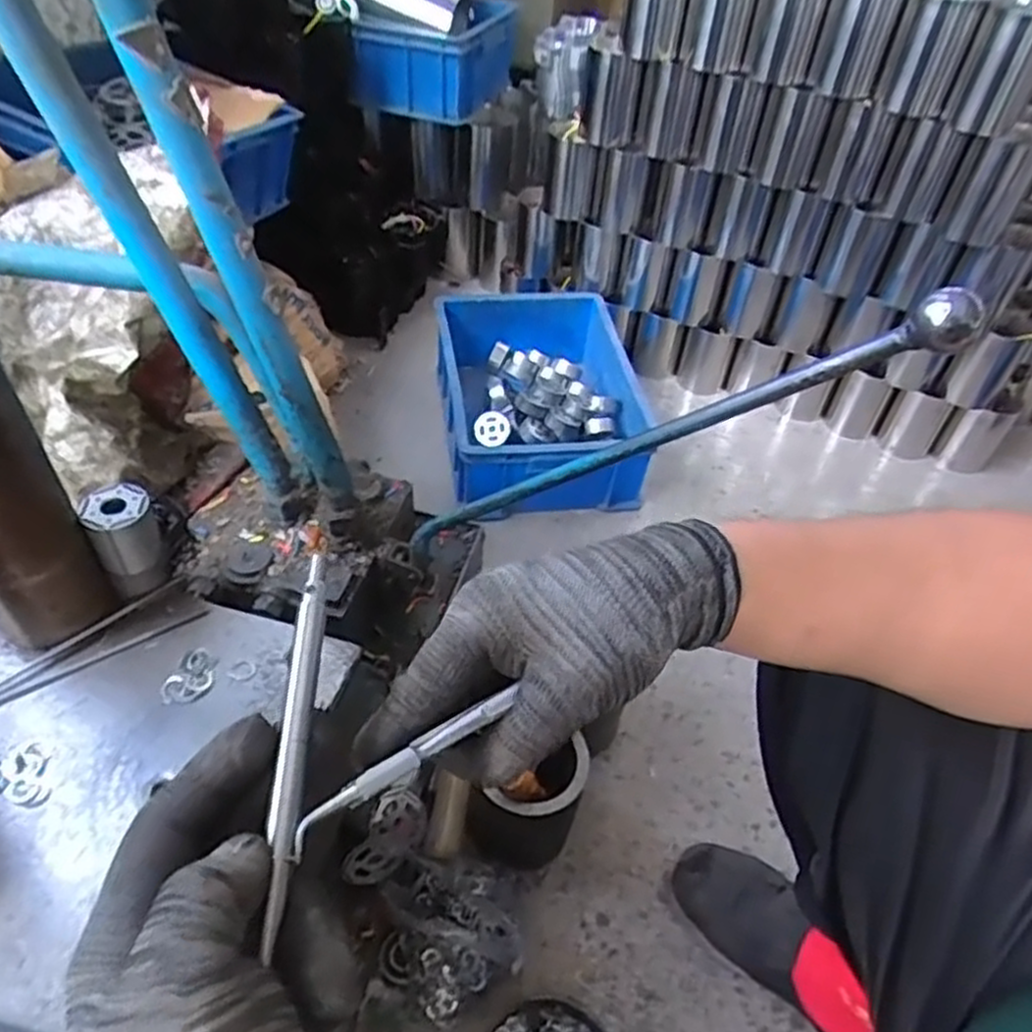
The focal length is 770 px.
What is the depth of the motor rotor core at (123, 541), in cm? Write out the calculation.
Opposite edges: (101, 488), (150, 592)
Physical size ≈ 7.1 cm
Apparent size = √((150 - 101)² + (592 - 488)²) = 115 px
Depth = focal length × physical size / apparent size = 770 × 7.1 / 115 = 47.5 cm
